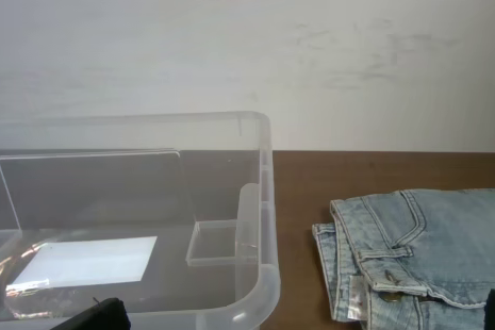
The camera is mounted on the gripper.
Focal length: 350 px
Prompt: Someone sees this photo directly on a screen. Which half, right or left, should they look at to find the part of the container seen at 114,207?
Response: Left

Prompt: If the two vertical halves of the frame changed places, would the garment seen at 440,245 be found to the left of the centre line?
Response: Yes

